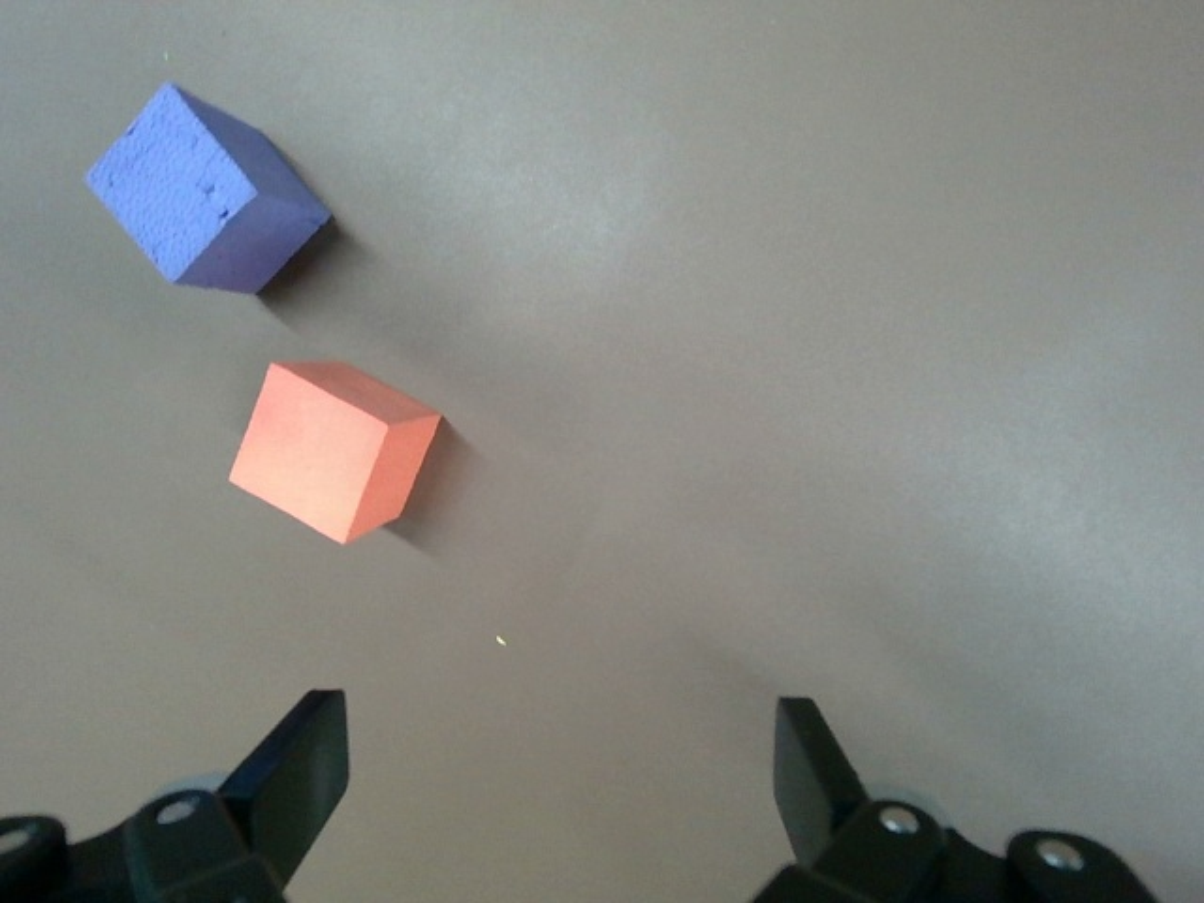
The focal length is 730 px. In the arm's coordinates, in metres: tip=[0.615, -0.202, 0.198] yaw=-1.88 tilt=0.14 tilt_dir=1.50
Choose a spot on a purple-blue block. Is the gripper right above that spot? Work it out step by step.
Purple-blue block: at (211, 202)
Going straight down, the gripper lands at: (643, 535)
Offset right in the image ≈ -0.177 m
Offset up in the image ≈ 0.156 m
Image right, in the arm's axes = (cos(yaw), sin(yaw)) = (cos(-1.88), sin(-1.88)) = (-0.304, -0.953)
Image up, in the arm's axes = (-sin(yaw), cos(yaw)) = (0.953, -0.304)
Move = offset right · image right + offset up · image up = -0.177 · (-0.304, -0.953) + 0.156 · (0.953, -0.304) = (0.202, 0.121) m
Target = tip + move = (0.615, -0.202) + (0.202, 0.121) = (0.817, -0.081) m
Length of the move = √(0.202² + 0.121²) = 0.235 m
Lined up (within 0.02 m)? 0.235 ≥ 0.02, so no
